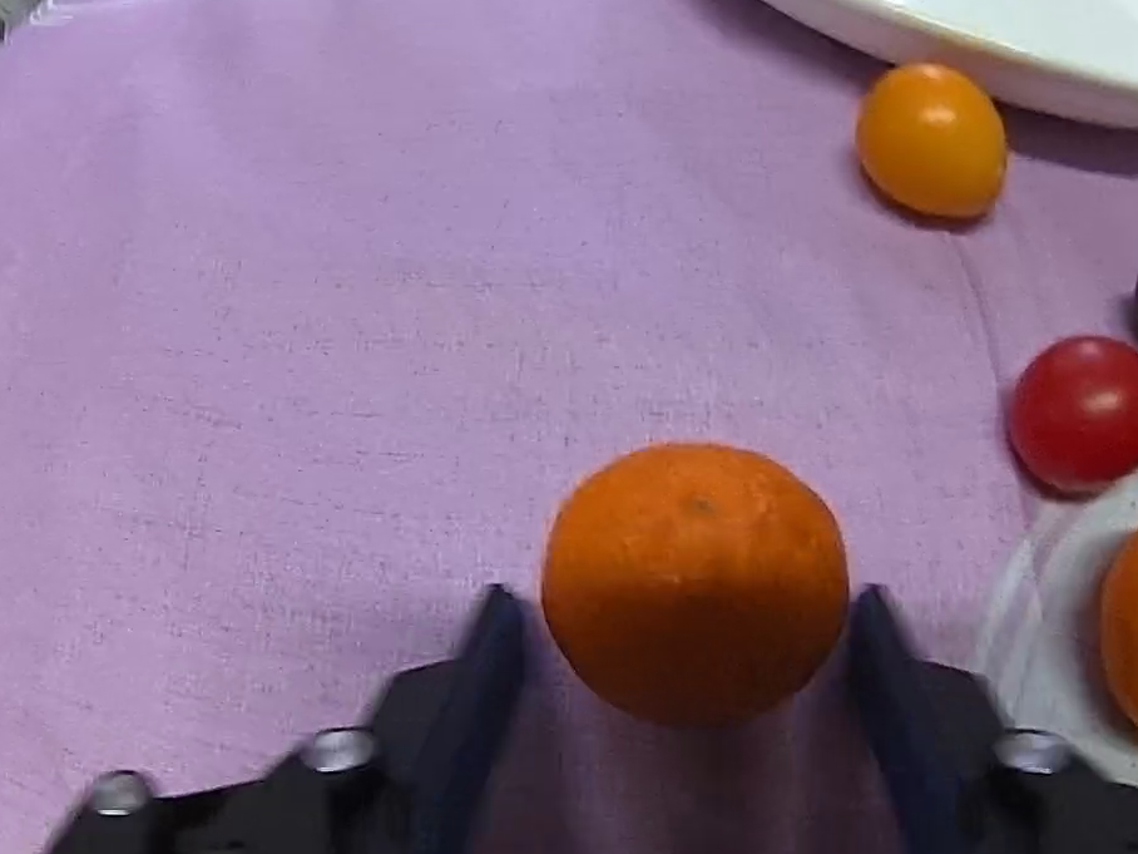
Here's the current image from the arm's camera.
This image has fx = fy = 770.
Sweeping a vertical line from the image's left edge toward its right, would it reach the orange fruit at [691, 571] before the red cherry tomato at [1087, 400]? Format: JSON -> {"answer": "yes"}
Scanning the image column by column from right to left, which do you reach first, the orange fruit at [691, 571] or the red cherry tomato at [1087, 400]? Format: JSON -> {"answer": "the red cherry tomato"}
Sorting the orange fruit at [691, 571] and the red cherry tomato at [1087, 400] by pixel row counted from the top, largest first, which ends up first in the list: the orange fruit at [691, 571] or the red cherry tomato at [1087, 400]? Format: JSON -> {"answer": "the orange fruit"}
